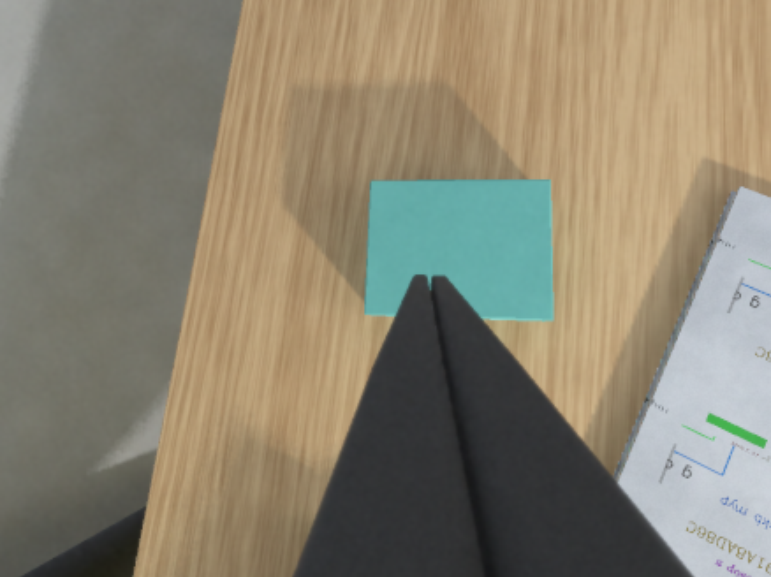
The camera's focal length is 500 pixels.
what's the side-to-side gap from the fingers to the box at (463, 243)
right 22 millimetres

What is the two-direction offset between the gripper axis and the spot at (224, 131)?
left 120 millimetres and up 37 millimetres

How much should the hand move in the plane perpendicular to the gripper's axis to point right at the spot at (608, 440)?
right 97 millimetres and down 109 millimetres

